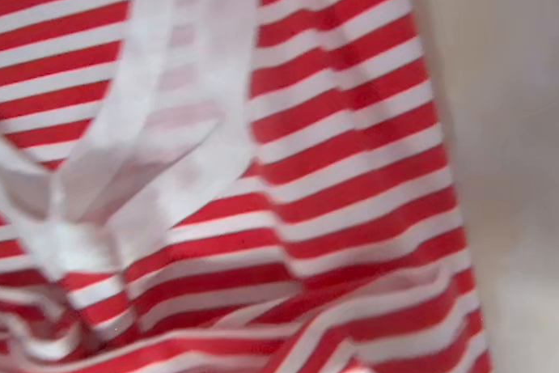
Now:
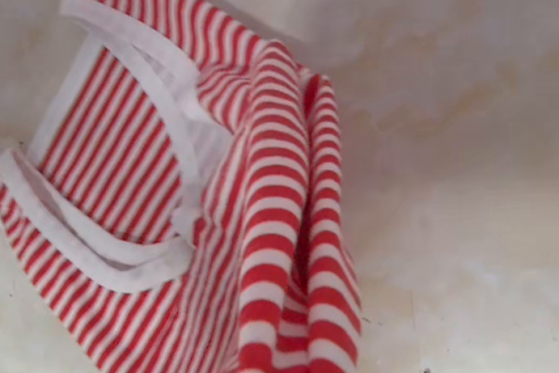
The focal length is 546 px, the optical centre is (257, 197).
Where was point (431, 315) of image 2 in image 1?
out of view
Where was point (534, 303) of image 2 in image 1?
out of view
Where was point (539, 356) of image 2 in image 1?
out of view
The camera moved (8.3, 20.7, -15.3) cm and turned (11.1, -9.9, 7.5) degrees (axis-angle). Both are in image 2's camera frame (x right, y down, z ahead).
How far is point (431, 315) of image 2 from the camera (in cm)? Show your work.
Same point in image 1: out of view, so can't triangulate
Depth by eye ≈ 23.2 cm
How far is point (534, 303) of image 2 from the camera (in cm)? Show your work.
Same point in image 1: out of view, so can't triangulate
Depth by eye ≈ 21.3 cm
